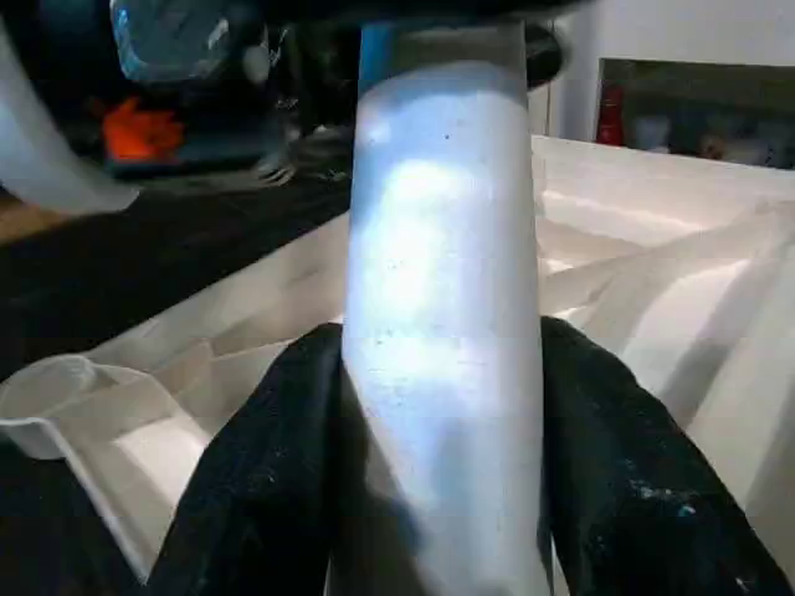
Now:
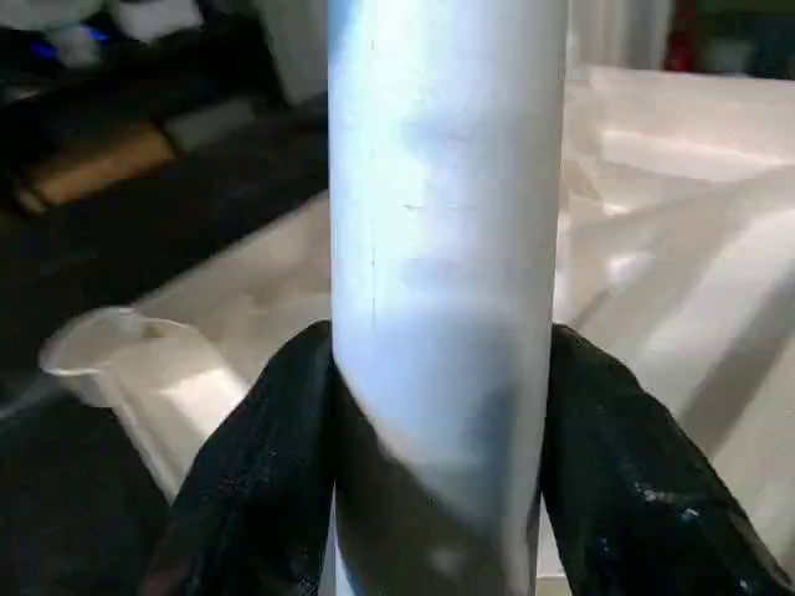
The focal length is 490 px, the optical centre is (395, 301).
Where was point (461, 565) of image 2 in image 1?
out of view
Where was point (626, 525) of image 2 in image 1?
on the gripper
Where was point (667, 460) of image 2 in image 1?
on the gripper
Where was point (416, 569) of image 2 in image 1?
out of view
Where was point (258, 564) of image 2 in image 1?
on the gripper
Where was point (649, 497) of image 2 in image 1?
on the gripper
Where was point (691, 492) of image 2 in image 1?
on the gripper
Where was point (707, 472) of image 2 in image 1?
on the gripper
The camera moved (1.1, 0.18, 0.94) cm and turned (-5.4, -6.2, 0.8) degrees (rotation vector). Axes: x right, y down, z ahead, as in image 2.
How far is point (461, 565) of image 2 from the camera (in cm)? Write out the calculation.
In image 1: out of view, so can't triangulate
Depth ≈ 8.1 cm
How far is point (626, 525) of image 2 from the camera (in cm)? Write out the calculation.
In image 1: it moves with the camera, so can't triangulate
Depth ≈ 6.5 cm
